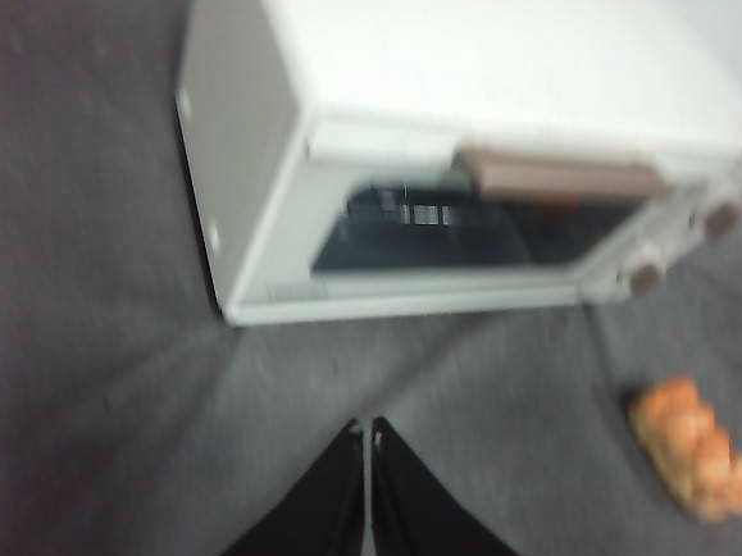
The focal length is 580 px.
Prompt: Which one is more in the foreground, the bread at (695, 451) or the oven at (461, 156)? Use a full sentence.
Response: Between the bread at (695, 451) and the oven at (461, 156), the one that comes first in depth is the oven.

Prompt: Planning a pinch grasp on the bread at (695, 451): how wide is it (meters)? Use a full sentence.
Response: The width across the bread at (695, 451) works out to 0.058 meters.

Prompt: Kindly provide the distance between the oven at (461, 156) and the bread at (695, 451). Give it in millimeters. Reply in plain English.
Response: Straight-line distance, the oven at (461, 156) to the bread at (695, 451): 310 millimeters.

